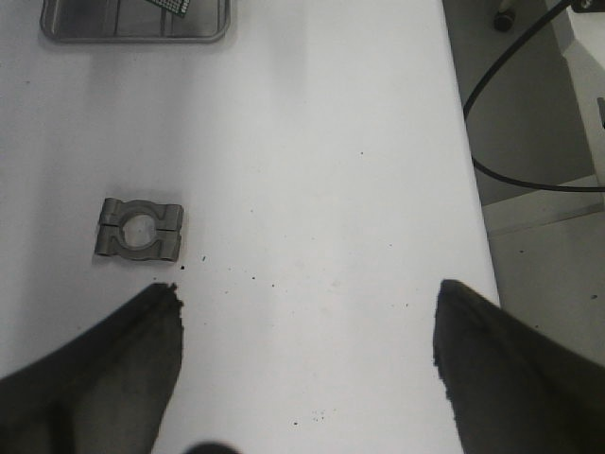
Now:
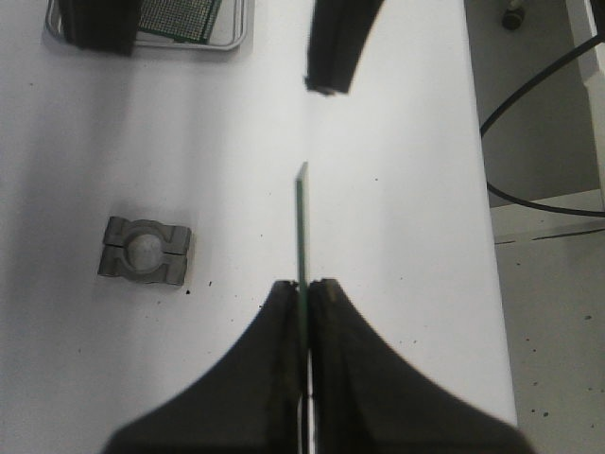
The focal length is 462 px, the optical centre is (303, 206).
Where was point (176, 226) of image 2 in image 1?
[168, 204]
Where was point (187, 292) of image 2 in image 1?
[182, 268]
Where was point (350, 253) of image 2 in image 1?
[339, 223]
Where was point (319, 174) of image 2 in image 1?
[305, 150]
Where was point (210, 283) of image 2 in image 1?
[204, 258]
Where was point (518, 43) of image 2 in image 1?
[511, 44]
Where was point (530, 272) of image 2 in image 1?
[533, 259]
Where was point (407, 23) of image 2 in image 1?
[385, 6]
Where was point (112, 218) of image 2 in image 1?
[106, 199]
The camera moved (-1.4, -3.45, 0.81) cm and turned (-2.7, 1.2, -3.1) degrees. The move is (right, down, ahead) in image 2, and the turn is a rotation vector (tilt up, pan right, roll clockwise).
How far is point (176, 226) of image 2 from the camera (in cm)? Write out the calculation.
In image 1: (168, 204)
Lens distortion: small
With the camera's turn undone = (168, 204) rotated by (2.7, -1.2, 3.1) degrees = (158, 175)
Disparity in y = 175 − 226 = -51 px
Pixels from centre = 175 − 206 = -31 px
Depth = (focal length × move down − pixels from centre × move ahead) ÷ disparity = (462 × (-3.45) − (-31) × 0.81) ÷ (-51) = (-1593.9 − (-25.11)) ÷ (-51) = -1568.79 ÷ (-51) = 30.8 cm
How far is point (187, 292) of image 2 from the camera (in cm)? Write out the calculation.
In image 1: (182, 268)
Lens distortion: small
With the camera's turn undone = (182, 268) rotated by (2.7, -1.2, 3.1) degrees = (170, 239)
Disparity in y = 239 − 292 = -53 px
Pixels from centre = 239 − 206 = 33 px
Depth = (focal length × move down − pixels from centre × move ahead) ÷ disparity = (462 × (-3.45) − 33 × 0.81) ÷ (-53) = (-1593.9 − 26.73) ÷ (-53) = -1620.63 ÷ (-53) = 30.6 cm
